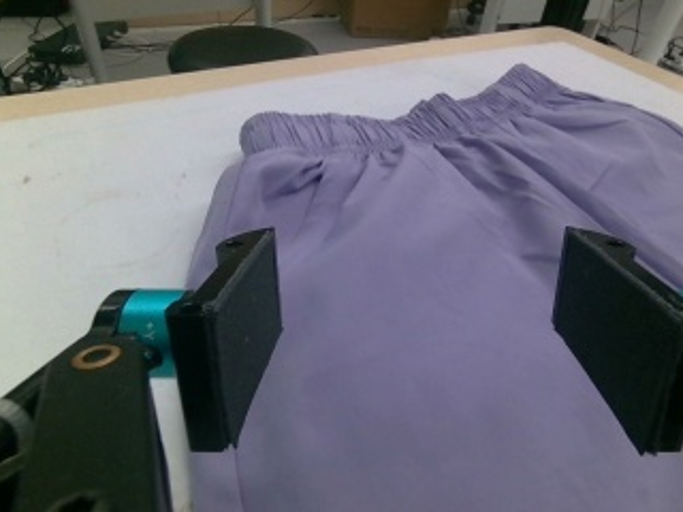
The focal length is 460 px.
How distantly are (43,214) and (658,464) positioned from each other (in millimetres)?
268

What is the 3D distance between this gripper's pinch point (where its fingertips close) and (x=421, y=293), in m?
0.088

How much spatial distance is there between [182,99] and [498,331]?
9.88 inches

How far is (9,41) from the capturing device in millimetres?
1968

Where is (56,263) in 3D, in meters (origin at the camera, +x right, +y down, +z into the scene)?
(-0.117, 0.003, 0.199)

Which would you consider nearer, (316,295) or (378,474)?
(378,474)

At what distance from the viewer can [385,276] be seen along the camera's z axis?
20.5 centimetres

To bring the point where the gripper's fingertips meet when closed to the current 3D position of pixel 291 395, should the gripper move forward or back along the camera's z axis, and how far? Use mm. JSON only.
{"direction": "forward", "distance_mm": 48}

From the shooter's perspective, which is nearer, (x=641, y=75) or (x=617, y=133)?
(x=617, y=133)

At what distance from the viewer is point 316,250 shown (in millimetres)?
214

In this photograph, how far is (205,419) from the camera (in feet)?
0.252

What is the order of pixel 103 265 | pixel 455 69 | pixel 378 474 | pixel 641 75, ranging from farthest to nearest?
pixel 641 75 → pixel 455 69 → pixel 103 265 → pixel 378 474

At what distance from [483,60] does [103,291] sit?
0.369m

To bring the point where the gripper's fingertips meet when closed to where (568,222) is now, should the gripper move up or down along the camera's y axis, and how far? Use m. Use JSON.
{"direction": "up", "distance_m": 0.025}

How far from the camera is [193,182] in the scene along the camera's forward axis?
246mm

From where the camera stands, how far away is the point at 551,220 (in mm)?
243

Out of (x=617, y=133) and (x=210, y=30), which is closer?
(x=617, y=133)

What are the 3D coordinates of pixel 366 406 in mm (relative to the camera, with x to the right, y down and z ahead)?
(9, 52, 159)

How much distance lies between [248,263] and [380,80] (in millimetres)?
308

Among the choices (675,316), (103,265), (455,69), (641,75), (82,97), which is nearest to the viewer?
(675,316)

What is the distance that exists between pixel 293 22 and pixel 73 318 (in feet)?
8.644

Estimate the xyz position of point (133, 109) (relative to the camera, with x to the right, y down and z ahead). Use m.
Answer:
(-0.128, -0.091, 0.297)

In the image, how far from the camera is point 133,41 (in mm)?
2075

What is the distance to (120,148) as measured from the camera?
0.264 metres

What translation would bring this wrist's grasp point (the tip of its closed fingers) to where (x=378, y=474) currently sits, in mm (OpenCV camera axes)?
(-7, 60, 30)

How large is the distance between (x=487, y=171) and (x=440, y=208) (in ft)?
0.173

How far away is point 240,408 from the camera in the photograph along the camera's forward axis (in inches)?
3.24
